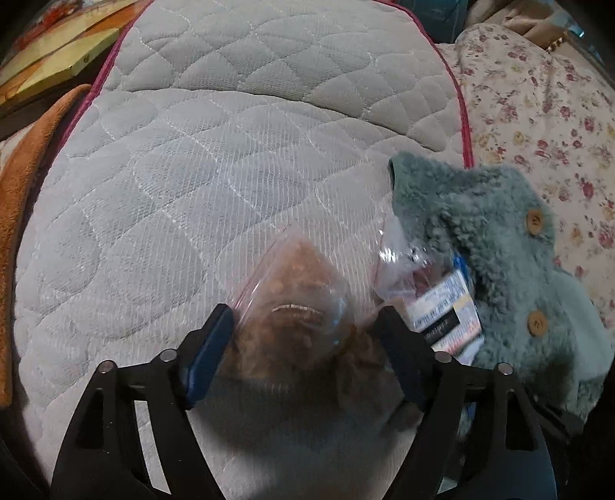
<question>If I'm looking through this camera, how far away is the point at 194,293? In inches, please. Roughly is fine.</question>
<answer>The distance from the camera to the point at 194,293 is 5 inches.</answer>
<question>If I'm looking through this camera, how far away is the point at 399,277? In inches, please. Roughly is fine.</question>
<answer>The distance from the camera to the point at 399,277 is 6 inches.</answer>
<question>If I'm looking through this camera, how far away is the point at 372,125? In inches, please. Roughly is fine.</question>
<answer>The distance from the camera to the point at 372,125 is 10 inches.</answer>
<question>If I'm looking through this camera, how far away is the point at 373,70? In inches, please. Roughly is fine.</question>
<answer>The distance from the camera to the point at 373,70 is 9 inches.</answer>
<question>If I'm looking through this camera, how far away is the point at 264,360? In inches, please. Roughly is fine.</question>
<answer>The distance from the camera to the point at 264,360 is 4 inches.</answer>
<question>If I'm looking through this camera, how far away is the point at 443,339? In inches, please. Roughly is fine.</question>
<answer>The distance from the camera to the point at 443,339 is 5 inches.</answer>
